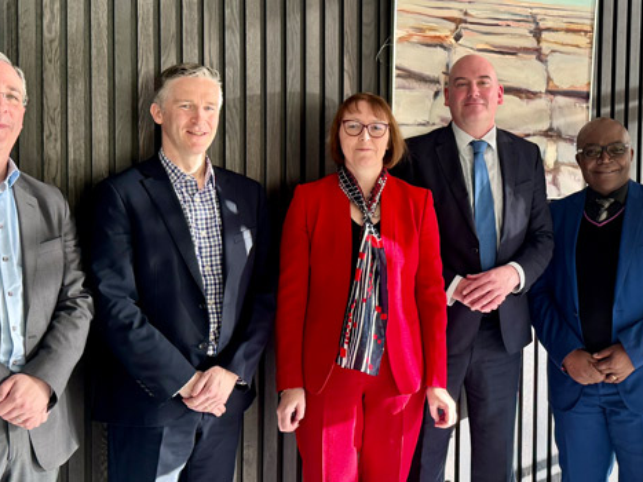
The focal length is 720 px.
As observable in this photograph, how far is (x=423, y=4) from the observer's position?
3.78 m

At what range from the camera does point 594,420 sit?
3.28 meters

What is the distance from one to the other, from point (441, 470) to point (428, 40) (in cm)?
216

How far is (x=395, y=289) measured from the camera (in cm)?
299

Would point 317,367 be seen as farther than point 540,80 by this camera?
No

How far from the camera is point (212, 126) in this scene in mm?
3110

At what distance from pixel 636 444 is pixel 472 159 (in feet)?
4.90

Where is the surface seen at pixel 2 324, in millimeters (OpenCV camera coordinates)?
(-1113, 292, 2634)

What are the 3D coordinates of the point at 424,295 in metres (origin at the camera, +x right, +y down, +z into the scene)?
(0.44, 0.23, 3.06)

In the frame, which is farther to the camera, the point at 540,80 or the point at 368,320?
the point at 540,80

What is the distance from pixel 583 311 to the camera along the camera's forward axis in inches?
129

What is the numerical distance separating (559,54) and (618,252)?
138 cm

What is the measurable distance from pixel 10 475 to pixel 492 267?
209 cm

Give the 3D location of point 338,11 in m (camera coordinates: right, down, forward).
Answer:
(0.09, -1.17, 3.71)

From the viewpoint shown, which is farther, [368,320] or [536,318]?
[536,318]

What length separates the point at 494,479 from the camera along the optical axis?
3234mm

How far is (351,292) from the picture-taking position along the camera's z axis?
9.82 ft

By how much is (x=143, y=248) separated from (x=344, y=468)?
1.20 meters

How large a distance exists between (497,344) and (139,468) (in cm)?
162

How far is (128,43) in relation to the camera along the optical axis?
11.1 feet

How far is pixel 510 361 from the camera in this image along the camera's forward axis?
130 inches
